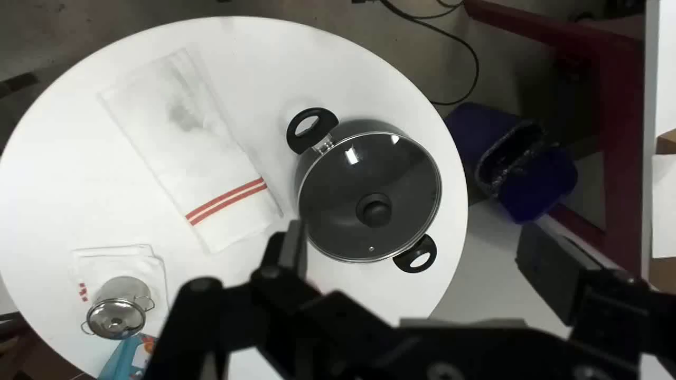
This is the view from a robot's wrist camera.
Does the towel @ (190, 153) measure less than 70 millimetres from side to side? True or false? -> False
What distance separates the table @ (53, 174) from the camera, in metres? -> I'd say 0.625 metres.
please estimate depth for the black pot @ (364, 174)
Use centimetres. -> It's about 60.4 centimetres away.
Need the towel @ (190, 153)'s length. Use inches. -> Estimated 13.0 inches.
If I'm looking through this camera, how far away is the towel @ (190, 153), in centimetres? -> About 64.6 centimetres.
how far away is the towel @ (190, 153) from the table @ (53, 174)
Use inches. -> It comes to 8.5 inches.
